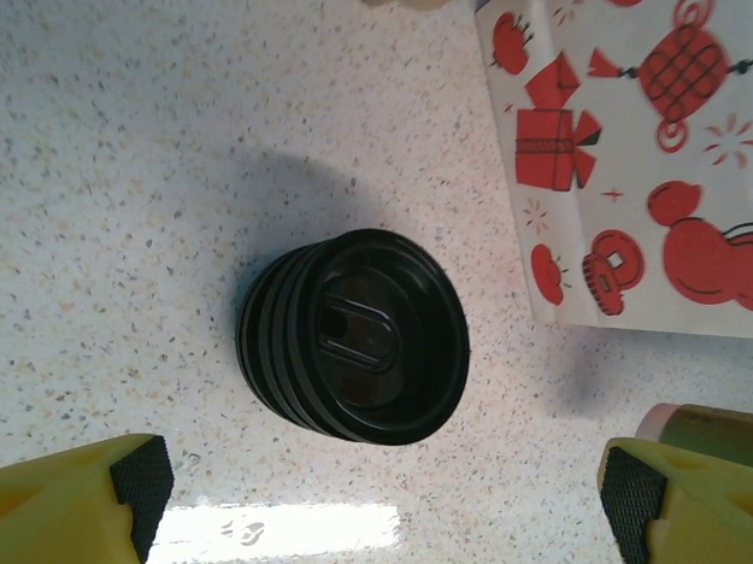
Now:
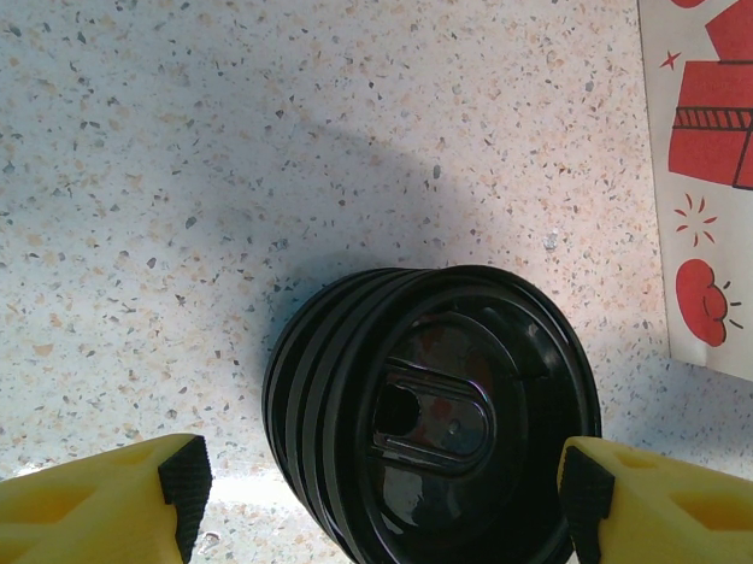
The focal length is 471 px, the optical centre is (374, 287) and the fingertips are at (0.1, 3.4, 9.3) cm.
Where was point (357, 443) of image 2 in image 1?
[311, 338]
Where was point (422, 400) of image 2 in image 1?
[349, 319]
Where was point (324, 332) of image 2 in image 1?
[282, 276]
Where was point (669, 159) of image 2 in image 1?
[515, 175]
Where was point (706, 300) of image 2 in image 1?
[549, 272]
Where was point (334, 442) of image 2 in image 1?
[296, 336]
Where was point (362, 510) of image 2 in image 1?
[320, 381]
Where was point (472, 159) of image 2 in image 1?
[378, 173]
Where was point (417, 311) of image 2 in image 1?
[340, 256]
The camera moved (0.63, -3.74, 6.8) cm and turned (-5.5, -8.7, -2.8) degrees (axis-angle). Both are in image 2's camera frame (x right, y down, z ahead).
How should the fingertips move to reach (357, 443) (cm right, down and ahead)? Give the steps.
In image 1: (311, 338)
Lens distortion: small
Corrected for the turn = (311, 338) rotated by (5.5, 8.7, 2.8) degrees = (382, 291)
Shift in y = 291 - 443 = -152 px
Pixels from centre = 291 - 287 = 4 px
Depth = (focal length · move down - pixels from centre · move ahead) / shift = (471 · (-3.74) - 4 · 6.8) / (-152) = (-1761.54 - 27.2) / (-152) = -1788.74 / (-152) = 11.8 cm
Right of the camera = (x - centre x) · depth / focal length = (357 - 374) · 11.8 / 471 = -0.4 cm
Down from the camera = (y - centre y) · depth / focal length = (443 - 287) · 11.8 / 471 = 3.9 cm
Offset = (right, down, depth) - fingertips = (-0.4, 3.9, 11.8) - (0.1, 3.4, 9.3) = (-0.5, 0.5, 2.5) cm
Would closing now pinch that exact spot? no
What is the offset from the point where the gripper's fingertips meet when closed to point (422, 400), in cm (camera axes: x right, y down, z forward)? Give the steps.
In image 1: (349, 319)
Lens distortion: small
Corrected for the turn = (349, 319) rotated by (5.5, 8.7, 2.8) degrees = (420, 274)
Shift in y = 274 - 400 = -126 px
Pixels from centre = 274 - 287 = -13 px
Depth = (focal length · move down - pixels from centre · move ahead) / shift = (471 · (-3.74) - (-13) · 6.8) / (-126) = (-1761.54 - (-88.4)) / (-126) = -1673.14 / (-126) = 13.3 cm
Right of the camera = (x - centre x) · depth / focal length = (422 - 374) · 13.3 / 471 = 1.4 cm
Down from the camera = (y - centre y) · depth / focal length = (400 - 287) · 13.3 / 471 = 3.2 cm
Offset = (right, down, depth) - fingertips = (1.4, 3.2, 13.3) - (0.1, 3.4, 9.3) = (1.3, -0.2, 4.0) cm
Would closing now pinch that exact spot? no
